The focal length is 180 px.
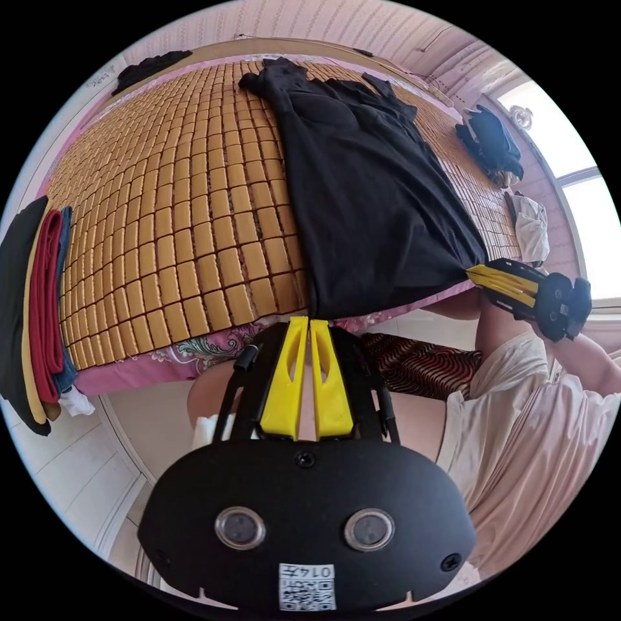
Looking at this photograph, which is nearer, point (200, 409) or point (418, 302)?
point (200, 409)

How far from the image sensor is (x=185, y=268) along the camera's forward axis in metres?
0.18

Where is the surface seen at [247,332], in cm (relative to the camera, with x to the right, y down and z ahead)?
(-7.4, 1.8, 20.1)

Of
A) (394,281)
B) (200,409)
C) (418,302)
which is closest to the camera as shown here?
(200,409)

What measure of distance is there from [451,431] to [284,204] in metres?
0.37

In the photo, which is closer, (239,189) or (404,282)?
(239,189)

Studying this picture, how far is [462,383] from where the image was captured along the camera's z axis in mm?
298

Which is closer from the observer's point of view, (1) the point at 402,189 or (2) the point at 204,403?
(2) the point at 204,403

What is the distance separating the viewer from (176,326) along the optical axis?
0.17 metres

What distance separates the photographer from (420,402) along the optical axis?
0.23m

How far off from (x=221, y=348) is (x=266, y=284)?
3.58 inches

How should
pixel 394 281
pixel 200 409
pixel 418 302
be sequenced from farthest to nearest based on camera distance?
1. pixel 418 302
2. pixel 394 281
3. pixel 200 409

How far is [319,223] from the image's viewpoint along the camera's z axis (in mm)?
207

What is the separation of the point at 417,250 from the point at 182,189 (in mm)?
352

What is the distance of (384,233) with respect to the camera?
22.9cm

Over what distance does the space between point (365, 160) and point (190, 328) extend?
35.4cm

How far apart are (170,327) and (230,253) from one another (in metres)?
0.11

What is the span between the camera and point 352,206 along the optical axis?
0.717 ft

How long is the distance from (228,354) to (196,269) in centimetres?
10.8

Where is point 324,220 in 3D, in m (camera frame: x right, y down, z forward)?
(0.015, -0.119, 0.209)

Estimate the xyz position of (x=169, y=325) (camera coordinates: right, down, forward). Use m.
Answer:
(-0.161, 0.009, 0.170)

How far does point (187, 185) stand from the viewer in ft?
0.57

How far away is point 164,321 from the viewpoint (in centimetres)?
16.8
